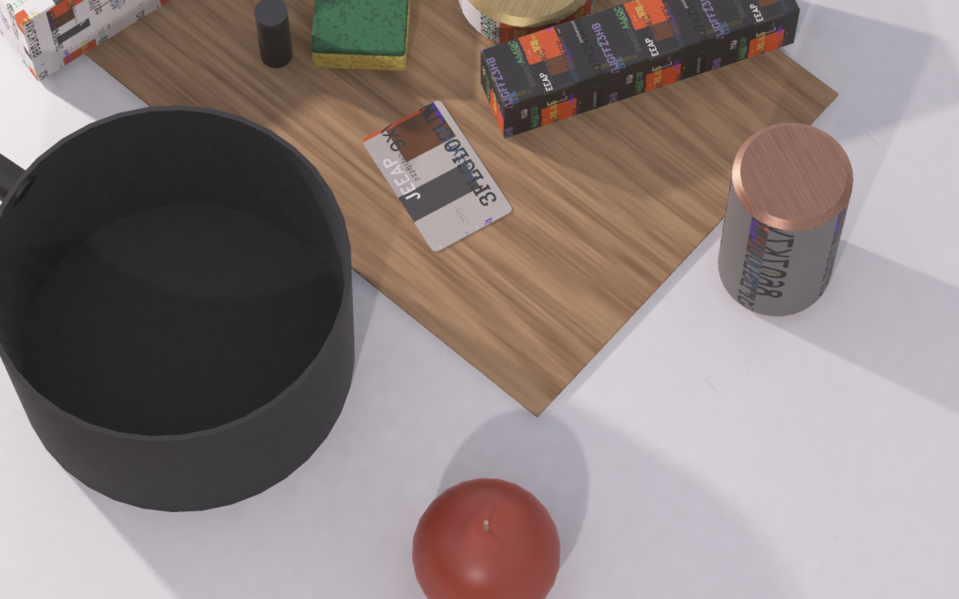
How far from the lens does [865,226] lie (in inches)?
68.91

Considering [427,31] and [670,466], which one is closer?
[670,466]

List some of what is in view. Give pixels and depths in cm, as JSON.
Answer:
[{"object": "cylinder", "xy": [273, 33], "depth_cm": 175.3}, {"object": "can", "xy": [784, 218], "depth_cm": 161.7}]

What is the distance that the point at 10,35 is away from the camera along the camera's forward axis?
5.830 feet

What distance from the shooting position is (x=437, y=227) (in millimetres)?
1747

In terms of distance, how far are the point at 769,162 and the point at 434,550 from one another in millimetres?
279

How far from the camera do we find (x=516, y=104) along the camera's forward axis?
173.7 cm

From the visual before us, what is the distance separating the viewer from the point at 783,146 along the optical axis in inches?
64.37

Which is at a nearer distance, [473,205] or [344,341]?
[344,341]

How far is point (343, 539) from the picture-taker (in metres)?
1.67

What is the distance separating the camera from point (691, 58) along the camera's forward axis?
1.77 metres

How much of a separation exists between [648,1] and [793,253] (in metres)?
0.20

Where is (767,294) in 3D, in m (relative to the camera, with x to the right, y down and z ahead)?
(0.163, -0.003, 1.697)

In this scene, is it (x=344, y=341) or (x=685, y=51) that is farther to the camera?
(x=685, y=51)

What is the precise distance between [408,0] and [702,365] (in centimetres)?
28.5

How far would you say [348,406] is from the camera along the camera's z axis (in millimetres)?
1705

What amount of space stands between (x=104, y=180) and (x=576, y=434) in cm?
30.5

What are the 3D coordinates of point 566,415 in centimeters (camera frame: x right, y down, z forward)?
(5.0, 6.6, 170.2)
